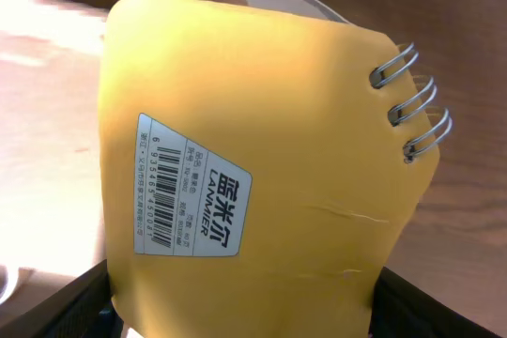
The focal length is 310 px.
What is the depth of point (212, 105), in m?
0.06
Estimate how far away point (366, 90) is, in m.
0.06
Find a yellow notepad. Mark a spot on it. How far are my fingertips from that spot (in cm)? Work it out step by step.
Where the fingertips would meet: at (235, 279), depth ≈ 9.5 cm
Yellow notepad: at (264, 186), depth ≈ 6.6 cm
Forward = object depth − fingertip depth = 6.6 − 9.5 = -2.9 cm
Right of the fingertips ≈ 0.6 cm
Down from the fingertips ≈ -3.1 cm
Distance = √(forward² + right² + down²) = √((-2.9)² + 0.6² + (-3.1)²) = 4.3 cm
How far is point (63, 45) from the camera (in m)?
0.16
